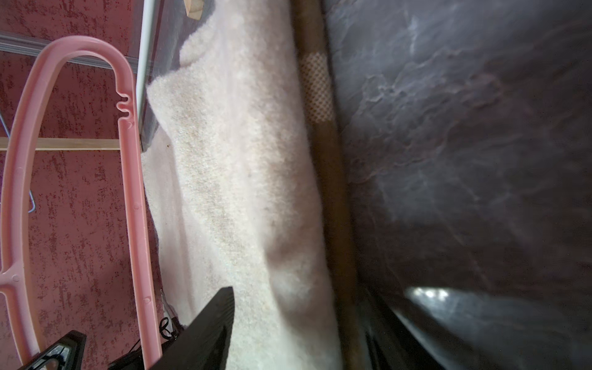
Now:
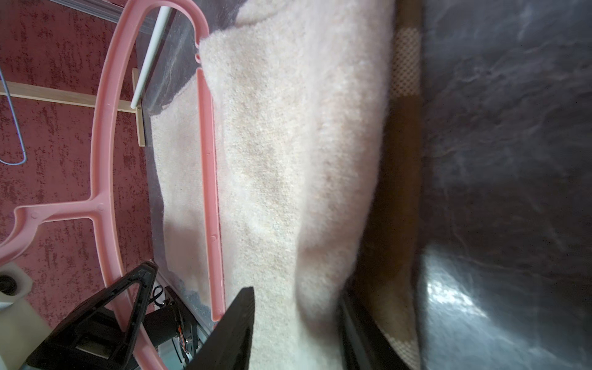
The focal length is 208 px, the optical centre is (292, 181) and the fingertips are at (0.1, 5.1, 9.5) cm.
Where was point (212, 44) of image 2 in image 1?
[156, 90]
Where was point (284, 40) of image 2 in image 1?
[213, 77]
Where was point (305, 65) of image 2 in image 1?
[228, 103]
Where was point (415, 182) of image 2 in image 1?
[341, 212]
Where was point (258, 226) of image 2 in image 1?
[216, 264]
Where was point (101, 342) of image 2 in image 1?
out of view
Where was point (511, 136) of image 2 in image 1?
[421, 157]
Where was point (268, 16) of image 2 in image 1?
[200, 56]
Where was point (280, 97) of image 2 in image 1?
[217, 133]
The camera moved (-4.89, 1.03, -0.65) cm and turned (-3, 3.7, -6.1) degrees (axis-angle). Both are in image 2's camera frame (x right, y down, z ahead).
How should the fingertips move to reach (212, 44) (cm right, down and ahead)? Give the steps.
Match in image 1: (156, 90)
Lens distortion: small
Corrected for the turn = (156, 90) rotated by (3, -3.7, 6.1) degrees = (144, 56)
Shift in x = 144 − 212 = -68 px
Pixels from centre = 144 − 292 = -148 px
Depth = (focal length × move right − pixels from centre × move ahead) ÷ shift = (208 × (-4.89) − (-148) × (-0.65)) ÷ (-68) = (-1017.12 − 96.2) ÷ (-68) = -1113.32 ÷ (-68) = 16.4 cm
Right of the camera ≈ -6.3 cm
Down from the camera ≈ -10.0 cm
Offset = (right, down, depth) − fingertips = (-6.3, -10.0, 16.4) − (0.1, 5.1, 9.5) = (-6.4, -15.1, 6.9) cm
Between the fingers? no
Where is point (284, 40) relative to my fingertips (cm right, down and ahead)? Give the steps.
Match in image 1: (213, 77)
Lens distortion: small
Corrected for the turn = (213, 77) rotated by (3, -3.7, 6.1) degrees = (208, 51)
Shift in x = 208 − 284 = -76 px
Pixels from centre = 208 − 292 = -84 px
Depth = (focal length × move right − pixels from centre × move ahead) ÷ shift = (208 × (-4.89) − (-84) × (-0.65)) ÷ (-76) = (-1017.12 − 54.6) ÷ (-76) = -1071.72 ÷ (-76) = 14.1 cm
Right of the camera ≈ -0.5 cm
Down from the camera ≈ -8.9 cm
Offset = (right, down, depth) − fingertips = (-0.5, -8.9, 14.1) − (0.1, 5.1, 9.5) = (-0.6, -14.0, 4.6) cm
Between the fingers? no
